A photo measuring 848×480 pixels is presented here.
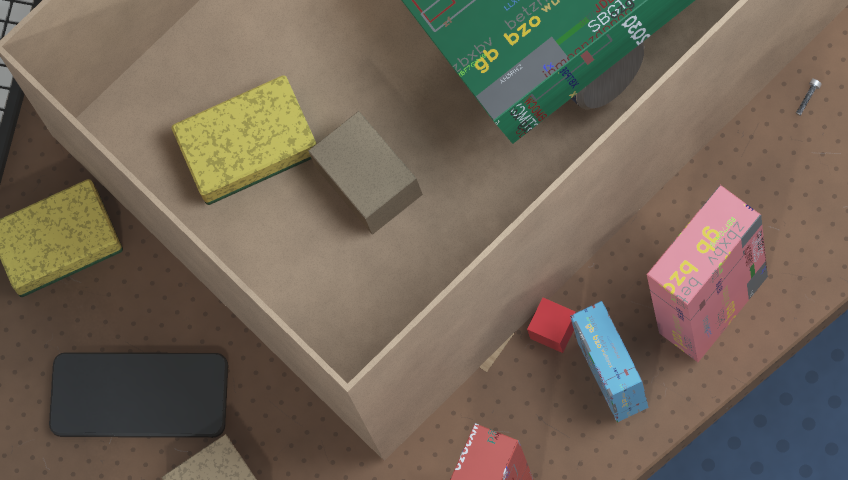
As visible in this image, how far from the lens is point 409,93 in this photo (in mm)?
3175

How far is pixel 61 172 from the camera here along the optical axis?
3193 millimetres

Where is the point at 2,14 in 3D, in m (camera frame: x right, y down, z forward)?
(-0.353, -0.189, 3.222)

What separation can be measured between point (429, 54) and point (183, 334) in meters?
0.31

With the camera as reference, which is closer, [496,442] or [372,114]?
[496,442]

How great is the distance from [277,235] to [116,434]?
0.688 feet

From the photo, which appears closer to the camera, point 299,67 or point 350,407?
point 350,407

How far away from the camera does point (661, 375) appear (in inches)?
121.40

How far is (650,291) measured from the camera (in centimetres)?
297.7

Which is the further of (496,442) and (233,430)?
(233,430)

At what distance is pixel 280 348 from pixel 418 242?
6.47 inches

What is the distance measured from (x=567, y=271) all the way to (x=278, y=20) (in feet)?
1.10

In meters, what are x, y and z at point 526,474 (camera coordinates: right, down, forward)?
(0.079, 0.182, 2.983)

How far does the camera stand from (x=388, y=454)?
308.5cm

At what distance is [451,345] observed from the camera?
299.9 cm

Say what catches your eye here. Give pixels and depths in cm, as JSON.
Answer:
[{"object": "box", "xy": [708, 273], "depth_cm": 292.6}]

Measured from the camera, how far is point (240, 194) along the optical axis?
10.388 feet

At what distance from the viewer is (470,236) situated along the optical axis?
3.13 meters
